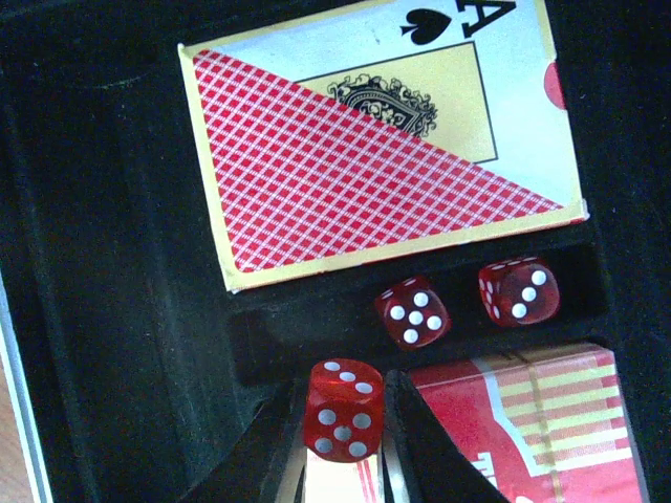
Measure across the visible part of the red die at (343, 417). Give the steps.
Physical span ≈ 2.0 cm
Edge pixels: (341, 461), (347, 359)
Span in pixels = √((347 − 341)² + (461 − 359)²) = 102 px
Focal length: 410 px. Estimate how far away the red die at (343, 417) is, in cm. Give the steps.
Distance from the camera = focal length × physical span ÷ span in pixels = 410 × 2.0 ÷ 102 = 8.0 cm
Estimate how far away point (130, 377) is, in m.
0.121
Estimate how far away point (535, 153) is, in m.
0.096
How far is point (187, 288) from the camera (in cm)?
12.5
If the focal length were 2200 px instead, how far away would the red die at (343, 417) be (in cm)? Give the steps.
Distance from the camera = focal length × physical span ÷ span in pixels = 2200 × 2.0 ÷ 102 = 43.1 cm
